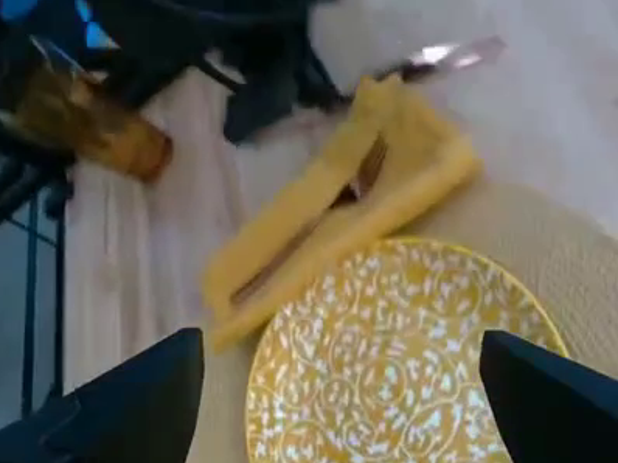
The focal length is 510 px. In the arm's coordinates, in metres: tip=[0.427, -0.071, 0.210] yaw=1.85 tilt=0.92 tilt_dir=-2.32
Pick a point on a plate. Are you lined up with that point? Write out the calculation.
Plate: pixel (399, 395)
Going straight down, the gripper lands at: (544, 426)
Gap right in the picture ≈ -0.082 m
Gap up in the picture ≈ 0.023 m
Picture right, in the arm's axes = (cos(yaw), sin(yaw)) = (cos(1.85), sin(1.85)) = (-0.276, 0.961)
Picture up, in the arm's axes = (-sin(yaw), cos(yaw)) = (-0.961, -0.276)
Move = gap right × picture right + gap up × picture up = -0.082 × (-0.276, 0.961) + 0.023 × (-0.961, -0.276) = (0.001, -0.085) m
New position = tip + move = (0.427, -0.071) + (0.001, -0.085) = (0.428, -0.156) m
Length of the move = √(0.001² + (-0.085)²) = 0.085 m
Lined up (within 0.02 m)? 0.085 ≥ 0.02, so no
